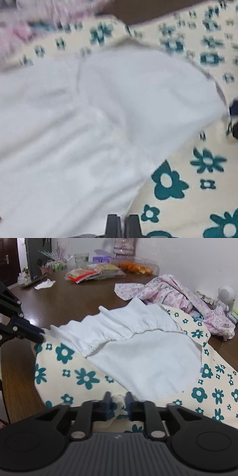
closer to camera (the spot at (8, 73) vs the spot at (188, 183)): the spot at (188, 183)
front-most of the spot at (72, 225), the spot at (163, 72): the spot at (72, 225)
the spot at (199, 18) or the spot at (121, 77) farther away: the spot at (199, 18)
range to the spot at (60, 93): 35cm
the spot at (72, 225) to the spot at (8, 73) straight line: 25cm
